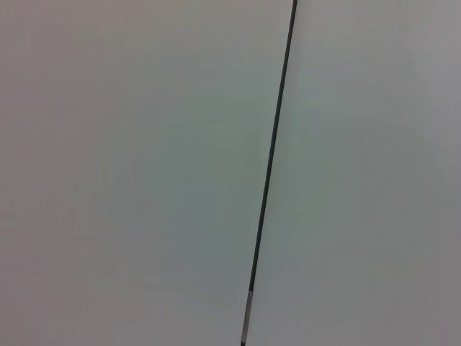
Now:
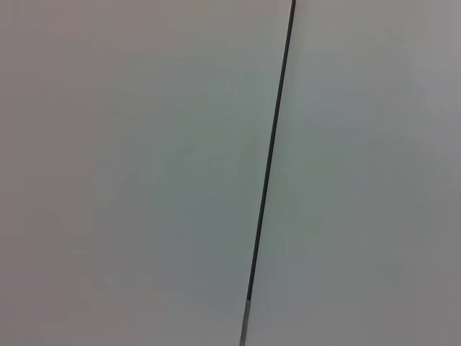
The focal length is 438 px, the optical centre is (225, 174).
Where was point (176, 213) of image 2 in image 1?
[179, 203]
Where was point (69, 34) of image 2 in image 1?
[71, 25]
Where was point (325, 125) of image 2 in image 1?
[327, 116]
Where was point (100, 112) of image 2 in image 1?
[103, 103]
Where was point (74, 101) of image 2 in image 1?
[77, 92]
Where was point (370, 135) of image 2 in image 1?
[372, 125]
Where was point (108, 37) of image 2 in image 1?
[110, 28]
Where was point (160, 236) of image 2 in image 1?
[163, 227]
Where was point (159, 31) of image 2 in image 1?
[161, 21]
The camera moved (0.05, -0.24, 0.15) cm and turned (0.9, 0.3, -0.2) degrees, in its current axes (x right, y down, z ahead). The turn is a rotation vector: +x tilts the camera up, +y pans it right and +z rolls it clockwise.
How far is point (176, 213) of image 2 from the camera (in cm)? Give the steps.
Match in image 1: (179, 203)
Lens distortion: small
Without the rotation = (179, 203) rotated by (-0.9, -0.3, 0.2) degrees = (177, 210)
Parallax in y = 210 − 213 = -3 px, too small to triangulate
Estimated depth ≈ 38.3 cm
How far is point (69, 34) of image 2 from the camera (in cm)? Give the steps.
Match in image 1: (71, 25)
Lens distortion: small
Without the rotation = (71, 25) rotated by (-0.9, -0.3, 0.2) degrees = (70, 32)
Parallax in y = 32 − 34 = -2 px, too small to triangulate
Estimated depth ≈ 37.7 cm
